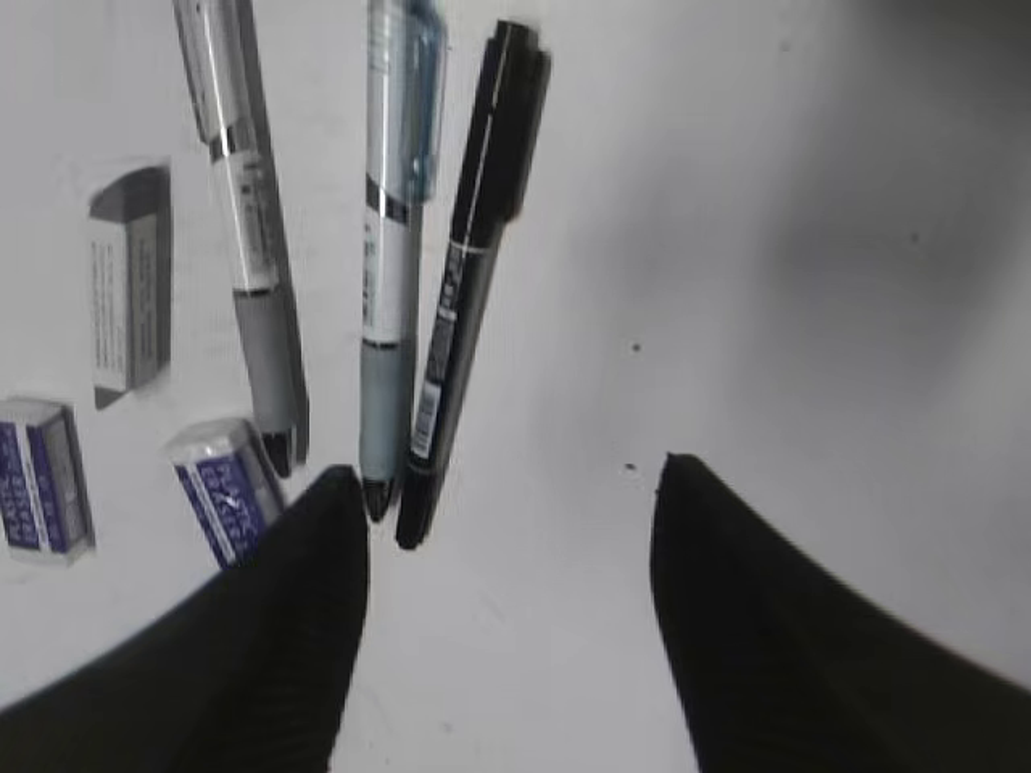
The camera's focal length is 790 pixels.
Q: I need the black pen seen at 476,260 at the upturned eraser. Do I move it left or right in the picture?
A: left
Q: Tell me the move, in the camera's own directions (left/right, up/down, forward/back), that brings the black pen seen at 476,260 to where the white-and-grey pen seen at 250,226 is. Give it in cm.
A: 5.4 centimetres to the left, then 0.8 centimetres up, then 0.2 centimetres forward
